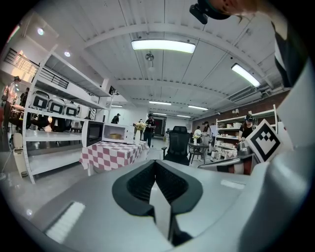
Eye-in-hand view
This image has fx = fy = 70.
foreground pick, the point at column 199, row 122 vs the point at column 209, row 154:
The point at column 209, row 154.
foreground pick, the point at column 211, row 72 vs the point at column 160, row 85:
The point at column 211, row 72.
foreground pick, the point at column 89, row 150 vs the point at column 178, row 127:
The point at column 89, row 150.
lens-to-point at column 172, row 116 distance:
4.9 metres.
the point at column 178, row 127 → the point at column 211, row 72 length:
2.0 metres.
the point at column 89, row 150–the point at column 209, row 154 distance:
4.5 metres.
